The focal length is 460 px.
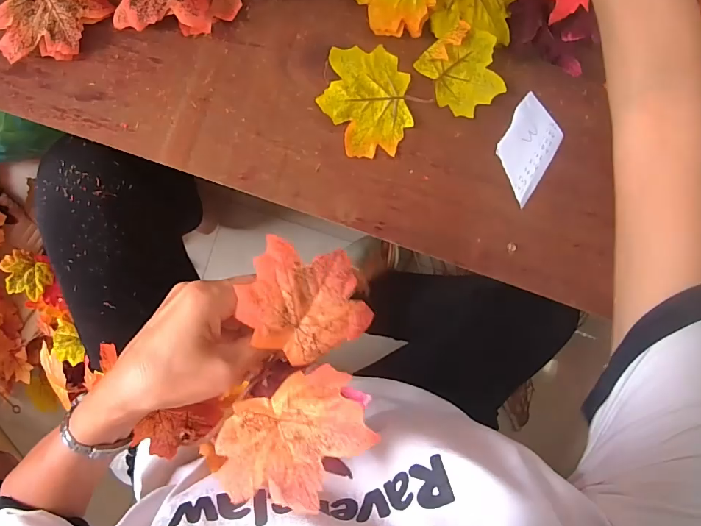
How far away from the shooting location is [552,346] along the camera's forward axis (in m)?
0.56

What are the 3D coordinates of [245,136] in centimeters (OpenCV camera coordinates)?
(-8.1, -9.9, 33.8)

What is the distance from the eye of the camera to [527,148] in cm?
42.8

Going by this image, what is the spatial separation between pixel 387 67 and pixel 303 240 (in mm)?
504

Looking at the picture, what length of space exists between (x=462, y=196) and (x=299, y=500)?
0.975 ft

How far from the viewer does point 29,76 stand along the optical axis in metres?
0.27

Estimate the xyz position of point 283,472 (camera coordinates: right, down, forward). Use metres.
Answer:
(-0.031, 0.115, 0.227)

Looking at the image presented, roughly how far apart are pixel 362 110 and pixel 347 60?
44mm

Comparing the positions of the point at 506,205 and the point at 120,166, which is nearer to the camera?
the point at 120,166

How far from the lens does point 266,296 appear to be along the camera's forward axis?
26.7 cm

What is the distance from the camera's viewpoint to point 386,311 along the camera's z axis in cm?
66.5

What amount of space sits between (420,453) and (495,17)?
37.5cm

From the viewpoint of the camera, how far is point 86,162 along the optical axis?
11.49 inches

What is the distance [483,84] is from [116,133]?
32.6 centimetres

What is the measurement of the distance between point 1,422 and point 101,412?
0.80 m

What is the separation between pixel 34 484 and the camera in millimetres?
248

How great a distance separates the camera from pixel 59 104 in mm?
282

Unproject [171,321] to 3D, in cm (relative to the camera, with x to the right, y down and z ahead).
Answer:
(-9.9, 3.4, 24.0)

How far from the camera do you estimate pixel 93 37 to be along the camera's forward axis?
11.04 inches
